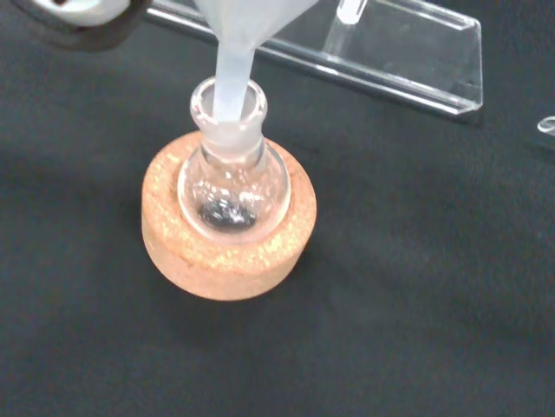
Query: Find the real distance, not the image one, between the spot at pixel (189, 254) and the spot at pixel (267, 382). (in cm) A rough figure will do.
Result: 6 cm
Query: Find the real distance, not the image one, between the spot at pixel (230, 308) and the spot at pixel (20, 279). (in cm) A rough figure will do.
Result: 9 cm
Query: Find the real distance, not the image one, between the spot at pixel (189, 376) and the spot at pixel (77, 94). (in cm) A rough figure will do.
Result: 16 cm
Query: The spot at pixel (474, 71) vs the spot at pixel (230, 308): is the first one nearer the camera? True or false?
Result: false
Query: How far does the camera sit from the spot at pixel (20, 279) (cm)? A rough figure will do.
Result: 22 cm
Query: Where along the depth axis is the spot at pixel (267, 382), counting from the camera (cm)? A rough figure will do.
Result: 23 cm
Query: Please report the distance between the lens and the spot at pixel (189, 376). (in cm) A rough figure will do.
Result: 22 cm
Query: Depth comparison between the spot at pixel (77, 94) and the spot at pixel (189, 254): which is farther?
Result: the spot at pixel (77, 94)
